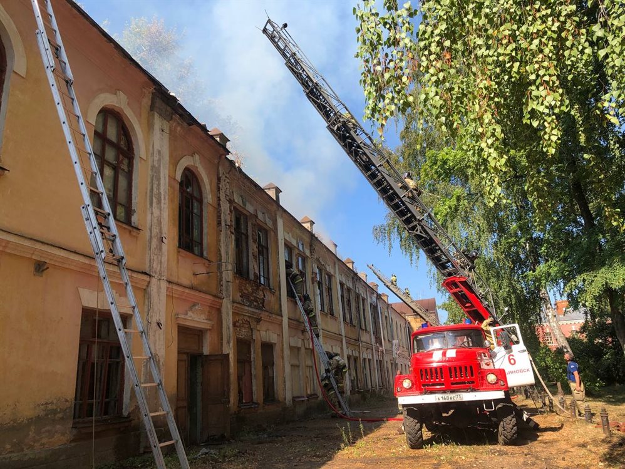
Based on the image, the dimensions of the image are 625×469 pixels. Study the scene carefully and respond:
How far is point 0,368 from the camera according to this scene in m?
6.04

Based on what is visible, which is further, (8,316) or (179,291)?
(179,291)

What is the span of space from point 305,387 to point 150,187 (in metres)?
9.94

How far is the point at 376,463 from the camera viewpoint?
731 centimetres

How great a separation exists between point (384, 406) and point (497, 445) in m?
13.4

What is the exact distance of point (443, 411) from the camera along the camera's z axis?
9.11m

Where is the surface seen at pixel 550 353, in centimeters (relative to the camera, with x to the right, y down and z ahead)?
(1088, 545, 2078)

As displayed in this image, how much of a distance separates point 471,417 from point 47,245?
806 cm

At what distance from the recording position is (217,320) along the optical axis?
1151 centimetres

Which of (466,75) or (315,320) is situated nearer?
(466,75)

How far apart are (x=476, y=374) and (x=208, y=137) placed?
28.4ft

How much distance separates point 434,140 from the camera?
58.6ft

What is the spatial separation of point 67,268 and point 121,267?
2650 mm

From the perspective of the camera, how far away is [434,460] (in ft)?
23.9

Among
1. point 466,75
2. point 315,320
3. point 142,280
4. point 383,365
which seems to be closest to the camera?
point 466,75

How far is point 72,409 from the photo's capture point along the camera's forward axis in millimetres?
7020

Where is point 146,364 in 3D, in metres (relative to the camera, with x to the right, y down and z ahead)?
(-3.22, 2.52, 8.84)

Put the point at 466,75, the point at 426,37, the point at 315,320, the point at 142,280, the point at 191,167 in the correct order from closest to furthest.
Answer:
the point at 426,37 → the point at 466,75 → the point at 142,280 → the point at 191,167 → the point at 315,320

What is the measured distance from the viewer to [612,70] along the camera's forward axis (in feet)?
19.0

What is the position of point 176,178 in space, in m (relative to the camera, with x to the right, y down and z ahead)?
(-3.24, -1.33, 10.84)

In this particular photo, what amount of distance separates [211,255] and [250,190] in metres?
3.49

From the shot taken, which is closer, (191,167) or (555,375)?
(191,167)

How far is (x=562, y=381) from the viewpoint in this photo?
19.9 meters
